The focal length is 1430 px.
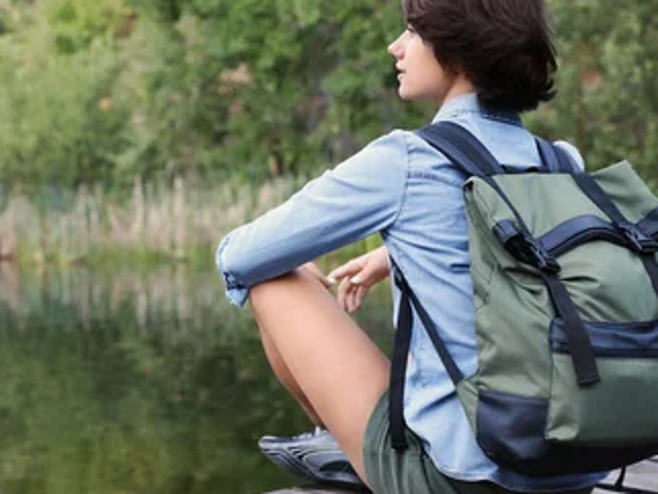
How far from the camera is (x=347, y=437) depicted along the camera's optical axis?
2.60m

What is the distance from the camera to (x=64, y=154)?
20.0 metres

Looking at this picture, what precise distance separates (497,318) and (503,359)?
0.06m

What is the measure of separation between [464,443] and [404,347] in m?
0.18

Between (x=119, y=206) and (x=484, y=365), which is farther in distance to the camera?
(x=119, y=206)

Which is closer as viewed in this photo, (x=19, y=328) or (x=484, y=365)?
(x=484, y=365)

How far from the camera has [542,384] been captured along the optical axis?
84.1 inches

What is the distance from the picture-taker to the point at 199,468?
590cm

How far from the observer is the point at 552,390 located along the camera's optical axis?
2.13 meters

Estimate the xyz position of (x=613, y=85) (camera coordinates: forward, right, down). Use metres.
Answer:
(14.36, 2.81, -1.60)

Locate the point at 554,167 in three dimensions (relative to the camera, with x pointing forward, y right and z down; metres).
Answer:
(2.47, 0.38, -0.14)

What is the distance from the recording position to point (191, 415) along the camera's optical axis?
704 cm

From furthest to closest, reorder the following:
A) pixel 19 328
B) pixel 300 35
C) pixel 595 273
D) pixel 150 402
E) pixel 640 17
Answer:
pixel 300 35, pixel 640 17, pixel 19 328, pixel 150 402, pixel 595 273

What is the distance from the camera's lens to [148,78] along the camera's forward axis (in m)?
18.8

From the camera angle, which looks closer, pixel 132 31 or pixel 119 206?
pixel 119 206

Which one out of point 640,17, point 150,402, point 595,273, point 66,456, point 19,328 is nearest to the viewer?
point 595,273

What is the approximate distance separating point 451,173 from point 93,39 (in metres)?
22.2

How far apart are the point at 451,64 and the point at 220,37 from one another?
15415mm

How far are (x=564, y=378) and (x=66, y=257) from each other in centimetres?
1653

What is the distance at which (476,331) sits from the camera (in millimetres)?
2206

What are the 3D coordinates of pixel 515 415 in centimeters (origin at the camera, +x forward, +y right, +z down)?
(217, 28, 25)

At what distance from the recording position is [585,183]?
7.64 feet

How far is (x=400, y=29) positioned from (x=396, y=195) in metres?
14.9
